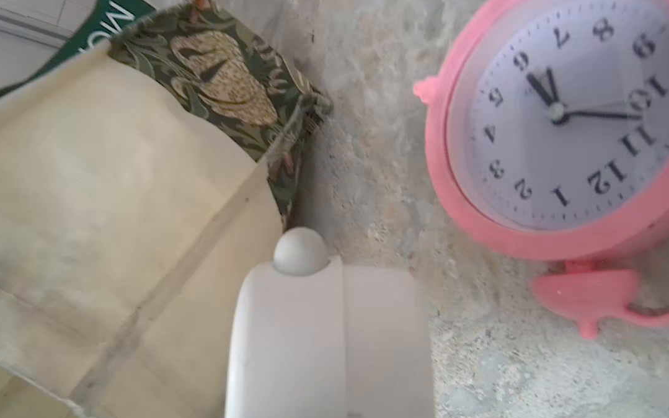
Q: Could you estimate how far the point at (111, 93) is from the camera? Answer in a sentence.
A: The range from the camera to the point at (111, 93) is 9.1 in.
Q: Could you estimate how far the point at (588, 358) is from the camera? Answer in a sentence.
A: The range from the camera to the point at (588, 358) is 6.8 in.
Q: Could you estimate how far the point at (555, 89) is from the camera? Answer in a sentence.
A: The range from the camera to the point at (555, 89) is 6.7 in.
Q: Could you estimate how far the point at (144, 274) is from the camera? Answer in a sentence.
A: The range from the camera to the point at (144, 274) is 7.5 in.
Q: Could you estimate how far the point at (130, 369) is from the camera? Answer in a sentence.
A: The range from the camera to the point at (130, 369) is 6.7 in.
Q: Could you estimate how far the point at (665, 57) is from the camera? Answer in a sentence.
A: The range from the camera to the point at (665, 57) is 5.6 in.
